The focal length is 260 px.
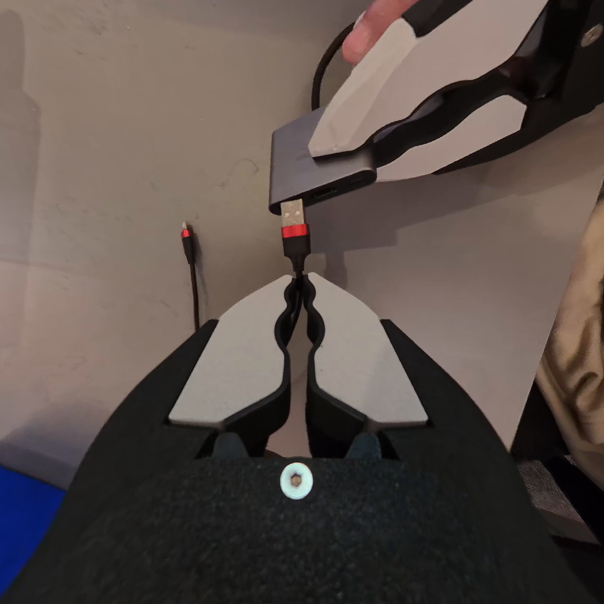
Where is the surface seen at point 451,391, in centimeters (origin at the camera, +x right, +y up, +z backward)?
(3.9, -2.3, -7.1)

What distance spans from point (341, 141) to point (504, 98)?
0.069 meters

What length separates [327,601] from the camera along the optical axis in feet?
0.124

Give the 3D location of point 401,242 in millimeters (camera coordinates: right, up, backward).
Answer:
(70, 43, -187)

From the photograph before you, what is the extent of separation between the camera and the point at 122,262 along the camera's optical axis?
0.730 feet

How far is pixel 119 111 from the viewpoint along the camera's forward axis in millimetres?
210

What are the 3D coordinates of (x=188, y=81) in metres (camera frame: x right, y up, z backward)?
(-0.087, 0.170, -0.199)

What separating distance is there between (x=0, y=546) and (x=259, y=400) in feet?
0.941

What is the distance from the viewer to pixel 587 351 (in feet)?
0.856

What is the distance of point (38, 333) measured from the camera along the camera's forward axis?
0.794 feet

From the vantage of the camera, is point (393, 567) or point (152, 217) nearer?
point (393, 567)

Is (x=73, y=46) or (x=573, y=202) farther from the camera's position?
(x=73, y=46)

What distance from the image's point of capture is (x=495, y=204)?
0.577 feet

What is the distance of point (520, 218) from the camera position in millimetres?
174

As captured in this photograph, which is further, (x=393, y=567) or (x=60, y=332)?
(x=60, y=332)

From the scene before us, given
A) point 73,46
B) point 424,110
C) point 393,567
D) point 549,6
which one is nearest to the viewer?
point 393,567

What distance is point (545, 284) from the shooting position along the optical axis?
0.176 metres

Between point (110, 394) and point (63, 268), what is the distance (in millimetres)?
119

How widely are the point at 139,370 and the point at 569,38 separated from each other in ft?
1.031

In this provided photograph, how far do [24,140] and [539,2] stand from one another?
350 millimetres

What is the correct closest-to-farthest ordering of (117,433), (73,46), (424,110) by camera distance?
(117,433)
(424,110)
(73,46)

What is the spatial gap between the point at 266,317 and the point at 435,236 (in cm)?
14.6

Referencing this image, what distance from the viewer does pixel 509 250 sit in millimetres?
177
